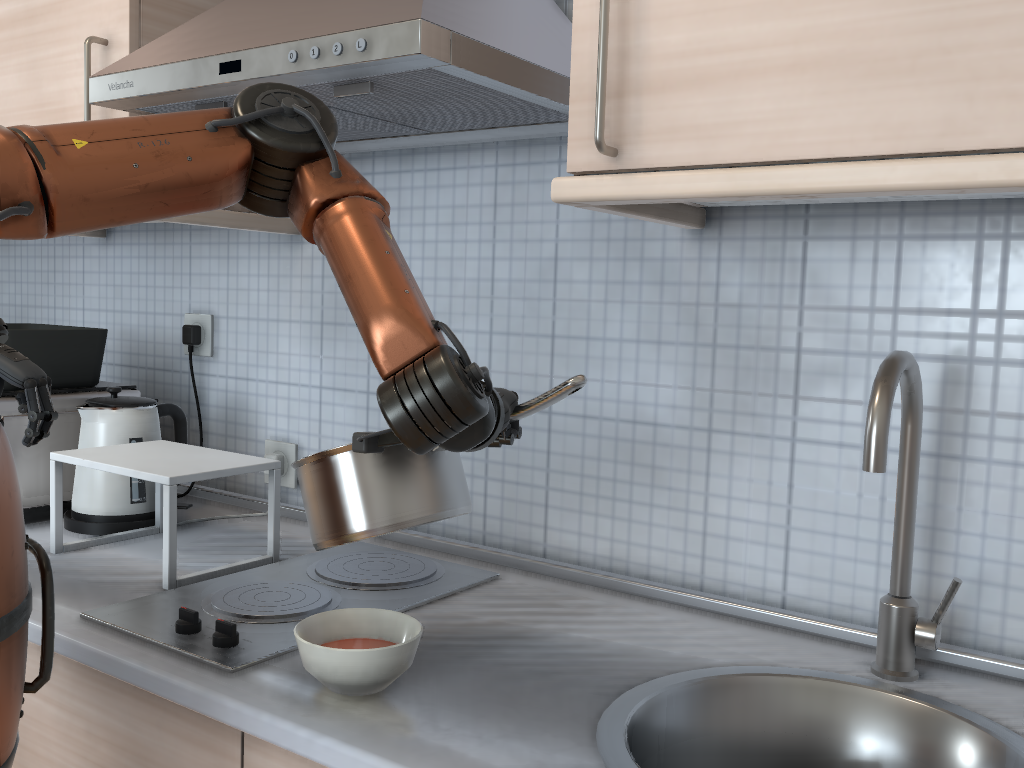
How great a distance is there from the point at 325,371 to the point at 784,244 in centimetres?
86.1

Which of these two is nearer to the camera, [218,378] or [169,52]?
[169,52]

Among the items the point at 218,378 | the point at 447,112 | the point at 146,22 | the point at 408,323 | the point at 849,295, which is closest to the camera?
the point at 408,323

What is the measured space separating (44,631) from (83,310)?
1444 mm

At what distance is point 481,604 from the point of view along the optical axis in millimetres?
1328

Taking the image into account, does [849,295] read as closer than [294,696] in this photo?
No

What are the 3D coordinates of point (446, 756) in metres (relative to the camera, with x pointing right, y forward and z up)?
(-0.059, 0.881, -0.337)

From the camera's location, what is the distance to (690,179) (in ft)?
3.145

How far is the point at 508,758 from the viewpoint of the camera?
34.71 inches

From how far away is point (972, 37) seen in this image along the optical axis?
0.815 metres

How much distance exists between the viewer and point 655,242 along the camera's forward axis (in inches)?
53.95

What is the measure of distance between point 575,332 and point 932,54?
70.3 centimetres

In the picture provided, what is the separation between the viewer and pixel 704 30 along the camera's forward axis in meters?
0.950

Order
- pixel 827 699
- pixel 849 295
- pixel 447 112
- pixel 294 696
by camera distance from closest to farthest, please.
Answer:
pixel 294 696
pixel 827 699
pixel 849 295
pixel 447 112

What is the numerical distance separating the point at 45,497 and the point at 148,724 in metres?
0.725

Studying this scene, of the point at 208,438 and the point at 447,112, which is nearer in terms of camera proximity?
the point at 447,112

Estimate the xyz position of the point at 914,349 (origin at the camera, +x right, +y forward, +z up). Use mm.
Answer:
(487, 1180, 42)

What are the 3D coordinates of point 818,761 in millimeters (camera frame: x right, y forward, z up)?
(344, 1094, -424)

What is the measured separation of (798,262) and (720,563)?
0.419 m

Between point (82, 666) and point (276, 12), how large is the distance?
838 mm

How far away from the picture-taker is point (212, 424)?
6.381ft

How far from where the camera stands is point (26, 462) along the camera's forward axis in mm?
1655

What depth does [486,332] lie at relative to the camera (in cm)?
154.6
